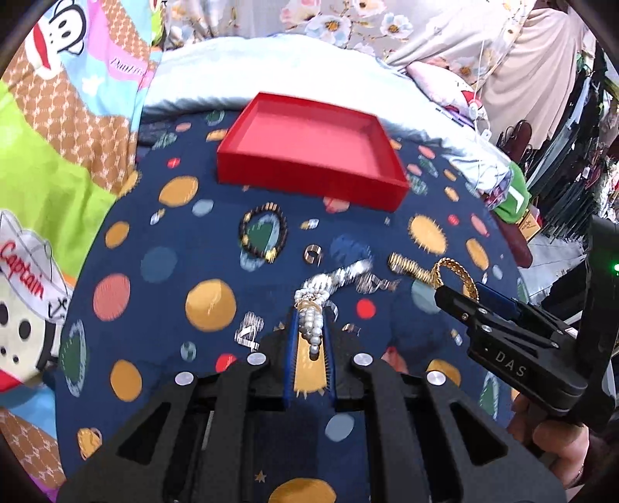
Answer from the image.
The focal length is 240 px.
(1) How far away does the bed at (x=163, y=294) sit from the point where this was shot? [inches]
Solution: It's about 7.3 in away.
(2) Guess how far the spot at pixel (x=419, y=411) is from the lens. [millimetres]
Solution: Approximately 56 mm.
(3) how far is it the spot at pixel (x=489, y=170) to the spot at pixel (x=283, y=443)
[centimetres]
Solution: 88.1 cm or so.
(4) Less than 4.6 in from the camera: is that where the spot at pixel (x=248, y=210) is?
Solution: no
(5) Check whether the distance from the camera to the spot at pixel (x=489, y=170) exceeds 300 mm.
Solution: yes
